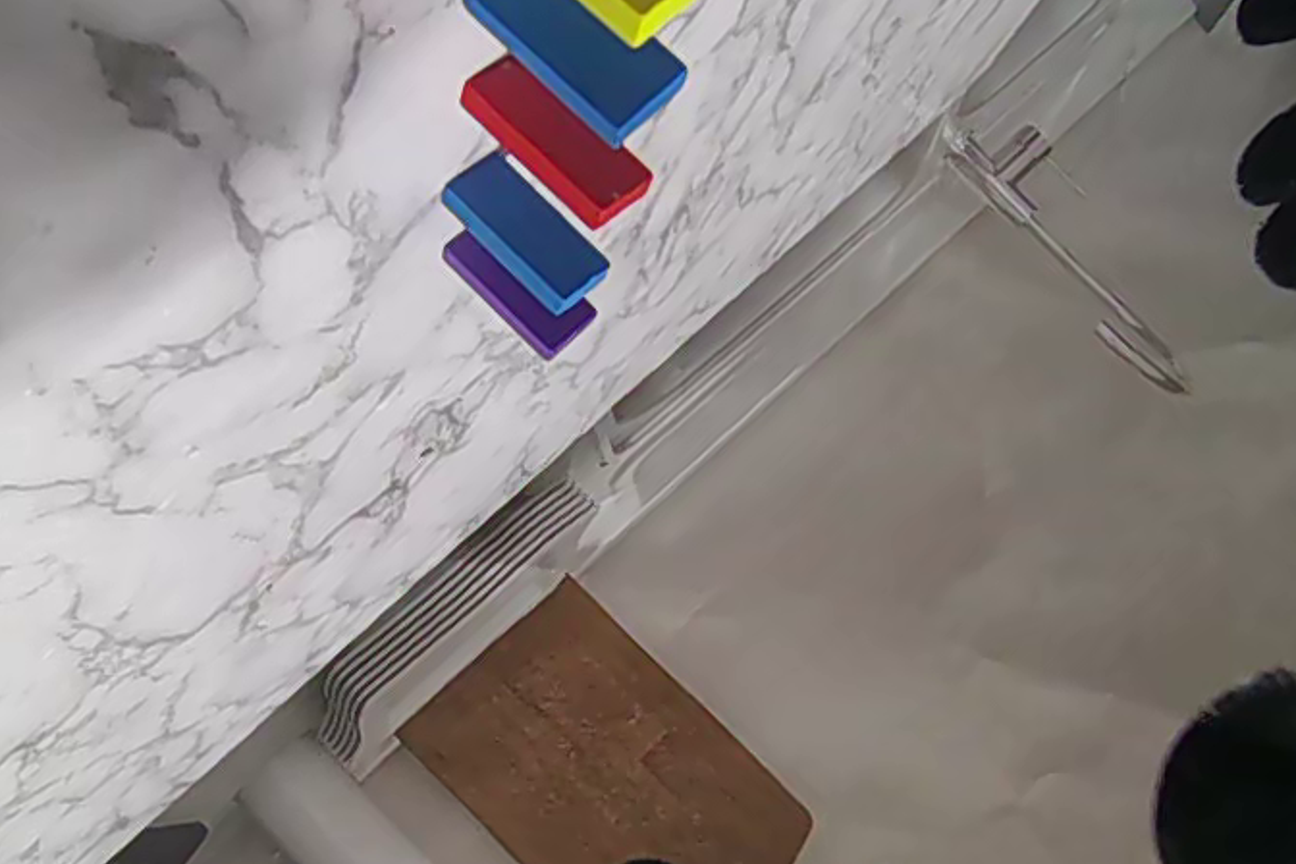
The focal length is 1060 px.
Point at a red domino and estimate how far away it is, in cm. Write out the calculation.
Position in the image: (616, 186)
Edges: (481, 72), (626, 205)
Apparent size = sqrt((626 - 481)**2 + (205 - 72)**2) = 197 px
Physical size ~ 4.5 cm
Depth = focal length * physical size / apparent size = 1060 * 4.5 / 197 = 24.2 cm
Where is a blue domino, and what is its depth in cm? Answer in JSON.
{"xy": [616, 80], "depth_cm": 20.1}
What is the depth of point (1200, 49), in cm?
98.6
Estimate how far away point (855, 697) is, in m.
0.78
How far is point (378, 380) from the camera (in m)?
0.34
